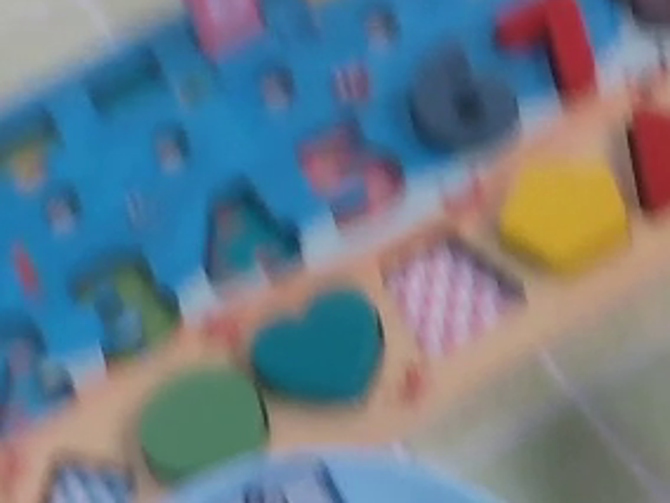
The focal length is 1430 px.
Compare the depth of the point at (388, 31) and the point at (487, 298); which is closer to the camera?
the point at (487, 298)

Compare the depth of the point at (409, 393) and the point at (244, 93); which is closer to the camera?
the point at (409, 393)

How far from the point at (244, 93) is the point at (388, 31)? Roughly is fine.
5 cm

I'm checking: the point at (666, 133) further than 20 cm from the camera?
yes

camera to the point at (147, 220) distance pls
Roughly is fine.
44 cm

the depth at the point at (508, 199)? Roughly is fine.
41 cm

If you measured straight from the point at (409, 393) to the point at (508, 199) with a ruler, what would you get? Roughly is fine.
6 cm

